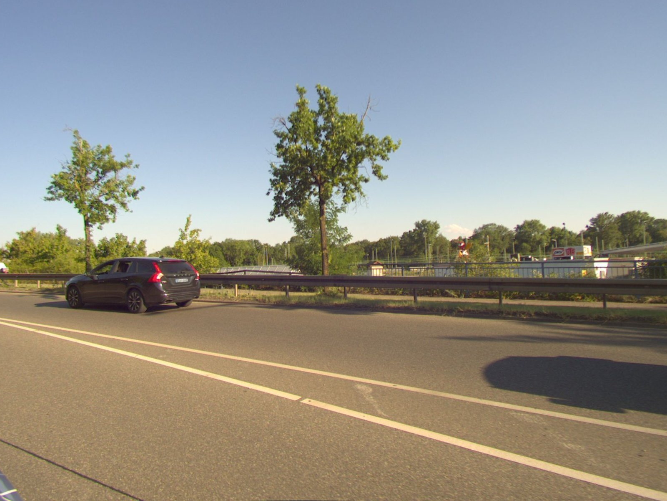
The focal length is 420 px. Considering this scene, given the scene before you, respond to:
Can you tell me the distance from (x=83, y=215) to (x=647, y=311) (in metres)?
19.8

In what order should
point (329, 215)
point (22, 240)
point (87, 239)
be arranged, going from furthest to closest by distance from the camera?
point (22, 240) > point (87, 239) > point (329, 215)

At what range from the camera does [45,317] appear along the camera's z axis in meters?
10.2

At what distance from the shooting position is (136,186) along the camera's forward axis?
18215mm

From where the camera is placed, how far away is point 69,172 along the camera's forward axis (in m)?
18.7

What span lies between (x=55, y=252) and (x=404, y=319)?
27967mm

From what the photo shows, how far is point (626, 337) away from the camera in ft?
23.6

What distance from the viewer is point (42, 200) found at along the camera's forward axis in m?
18.7

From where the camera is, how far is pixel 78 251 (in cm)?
3148

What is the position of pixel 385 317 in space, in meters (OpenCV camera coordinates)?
(1.20, 1.50, 9.80)

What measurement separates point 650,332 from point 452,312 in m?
3.46

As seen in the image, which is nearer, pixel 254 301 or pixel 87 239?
pixel 254 301

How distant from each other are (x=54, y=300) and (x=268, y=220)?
347 inches

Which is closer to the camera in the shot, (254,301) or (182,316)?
(182,316)

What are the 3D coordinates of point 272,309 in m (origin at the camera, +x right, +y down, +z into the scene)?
(-1.74, 1.60, 11.60)

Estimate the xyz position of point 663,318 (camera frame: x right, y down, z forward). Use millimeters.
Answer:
(5976, 1201, 8032)

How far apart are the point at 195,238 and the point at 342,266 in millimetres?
9203

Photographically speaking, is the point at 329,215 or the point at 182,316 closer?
the point at 182,316

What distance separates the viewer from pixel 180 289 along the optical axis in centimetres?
963

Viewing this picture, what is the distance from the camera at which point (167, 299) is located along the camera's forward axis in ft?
32.5

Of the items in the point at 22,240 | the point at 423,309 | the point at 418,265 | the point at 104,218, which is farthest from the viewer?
the point at 22,240

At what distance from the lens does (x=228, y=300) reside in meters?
10.7

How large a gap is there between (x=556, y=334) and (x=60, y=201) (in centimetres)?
2021
